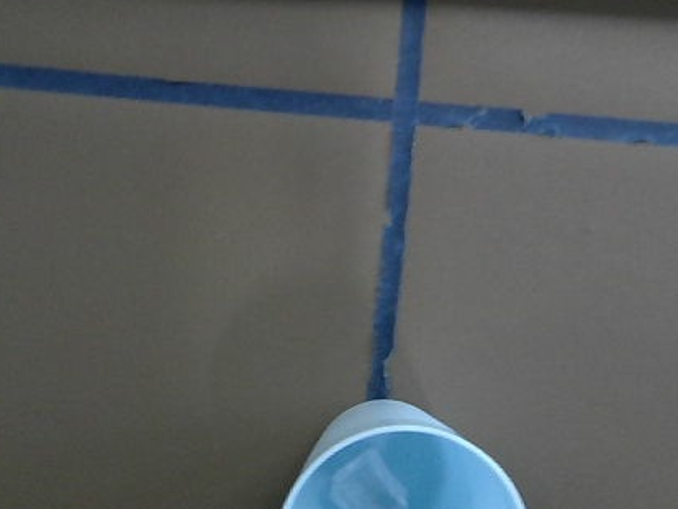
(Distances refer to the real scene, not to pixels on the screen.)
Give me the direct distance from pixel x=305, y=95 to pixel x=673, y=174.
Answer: Around 6.1 inches.
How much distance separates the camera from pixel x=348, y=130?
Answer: Around 12.2 inches.
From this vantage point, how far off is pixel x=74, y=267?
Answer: Around 12.2 inches.
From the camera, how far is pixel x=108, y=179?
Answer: Around 12.1 inches.
